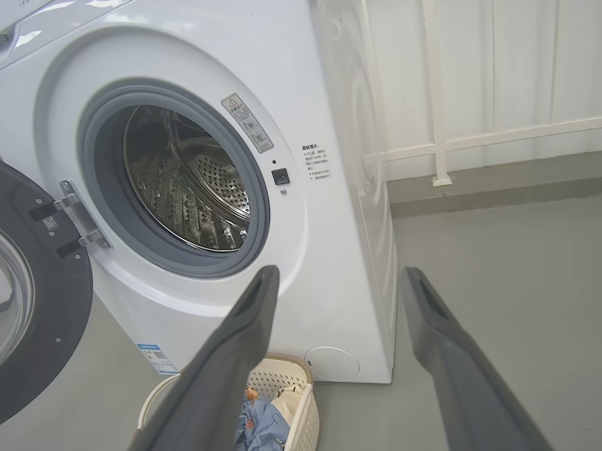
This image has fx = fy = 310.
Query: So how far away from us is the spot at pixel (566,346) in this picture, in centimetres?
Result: 54.8 centimetres
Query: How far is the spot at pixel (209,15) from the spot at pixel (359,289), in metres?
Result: 0.408 metres
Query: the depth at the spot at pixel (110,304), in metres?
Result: 0.701 metres
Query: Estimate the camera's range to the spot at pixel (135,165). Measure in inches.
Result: 26.7 inches
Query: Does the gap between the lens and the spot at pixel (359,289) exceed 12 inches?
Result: yep
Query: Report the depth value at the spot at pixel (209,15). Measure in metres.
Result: 0.370 metres
